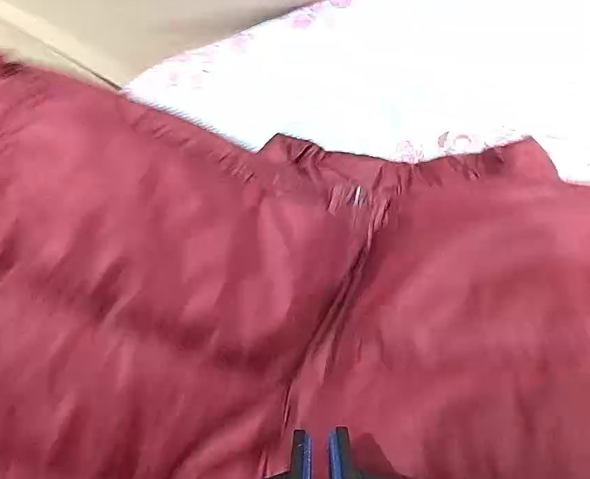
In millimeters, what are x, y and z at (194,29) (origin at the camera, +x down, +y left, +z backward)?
(-286, 131, -513)

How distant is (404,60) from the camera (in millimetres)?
333

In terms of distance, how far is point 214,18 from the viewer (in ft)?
1.629

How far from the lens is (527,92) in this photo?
0.828 ft

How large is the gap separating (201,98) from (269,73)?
0.317ft

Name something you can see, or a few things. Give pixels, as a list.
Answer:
- jacket [555,372]

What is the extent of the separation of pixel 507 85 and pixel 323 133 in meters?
0.152

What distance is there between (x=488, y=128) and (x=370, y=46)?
0.550 feet

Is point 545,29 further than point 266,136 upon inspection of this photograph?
No

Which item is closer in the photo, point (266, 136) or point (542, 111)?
point (542, 111)

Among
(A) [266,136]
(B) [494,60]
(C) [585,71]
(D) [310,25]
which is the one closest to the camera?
(C) [585,71]

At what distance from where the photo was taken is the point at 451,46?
1.011 ft

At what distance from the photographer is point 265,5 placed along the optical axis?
1.553 feet

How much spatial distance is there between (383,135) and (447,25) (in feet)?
0.422

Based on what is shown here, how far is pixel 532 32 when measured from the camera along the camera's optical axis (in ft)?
0.891

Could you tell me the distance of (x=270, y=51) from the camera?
487mm

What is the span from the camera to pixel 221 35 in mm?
521

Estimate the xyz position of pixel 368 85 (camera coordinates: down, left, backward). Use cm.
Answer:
(-13.3, -5.9, -34.5)
